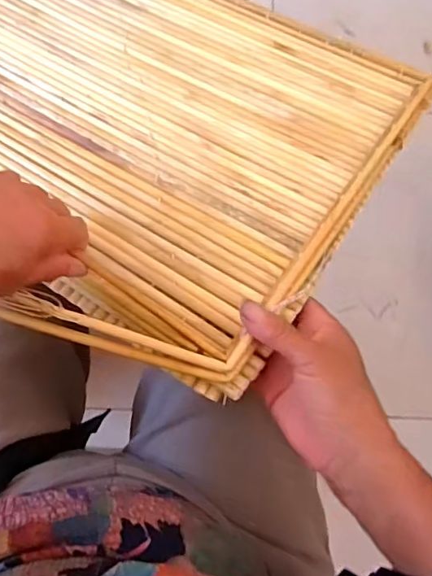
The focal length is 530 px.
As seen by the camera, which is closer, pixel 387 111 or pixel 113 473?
pixel 113 473

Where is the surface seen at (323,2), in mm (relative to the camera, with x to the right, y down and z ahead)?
(186, -513, 915)

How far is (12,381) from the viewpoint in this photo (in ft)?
1.341

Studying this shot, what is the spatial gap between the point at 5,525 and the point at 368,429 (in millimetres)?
245

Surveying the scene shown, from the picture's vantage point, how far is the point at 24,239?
0.279 m

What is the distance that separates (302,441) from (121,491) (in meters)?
0.143

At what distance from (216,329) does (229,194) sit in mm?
117

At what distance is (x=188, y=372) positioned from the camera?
0.350 m

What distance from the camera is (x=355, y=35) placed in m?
0.910

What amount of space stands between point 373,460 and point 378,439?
12 millimetres

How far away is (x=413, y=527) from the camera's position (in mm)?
304

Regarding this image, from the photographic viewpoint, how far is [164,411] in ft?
1.488

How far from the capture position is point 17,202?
0.292m

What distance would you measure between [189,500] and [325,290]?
50.0 centimetres

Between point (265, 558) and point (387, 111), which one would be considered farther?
point (387, 111)

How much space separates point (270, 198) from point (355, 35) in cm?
64.2

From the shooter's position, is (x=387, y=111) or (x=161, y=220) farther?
(x=387, y=111)

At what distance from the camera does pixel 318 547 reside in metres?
0.474

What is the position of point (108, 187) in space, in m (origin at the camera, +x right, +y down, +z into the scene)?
(-0.090, -0.084, 0.415)

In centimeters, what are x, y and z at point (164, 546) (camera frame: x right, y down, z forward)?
(-3.7, 16.6, 36.3)

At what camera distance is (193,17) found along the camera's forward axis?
50.9cm
